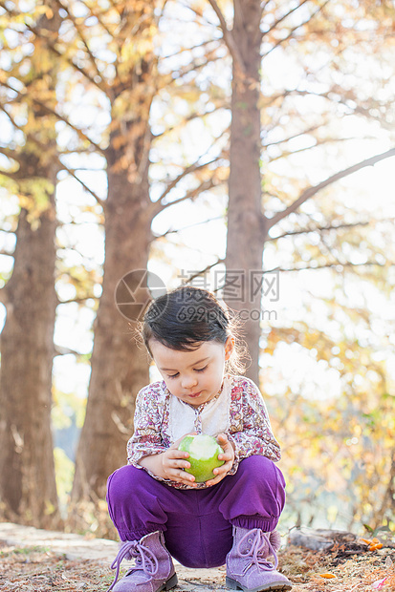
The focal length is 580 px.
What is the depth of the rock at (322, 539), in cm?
310.9
